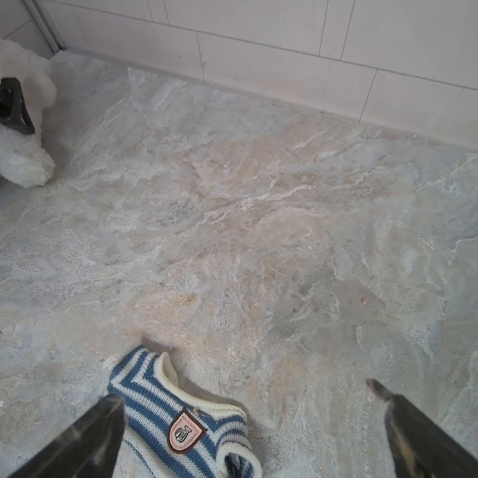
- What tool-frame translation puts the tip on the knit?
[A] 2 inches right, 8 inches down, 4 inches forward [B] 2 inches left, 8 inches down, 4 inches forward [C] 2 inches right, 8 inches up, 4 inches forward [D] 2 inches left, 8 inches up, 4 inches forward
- B
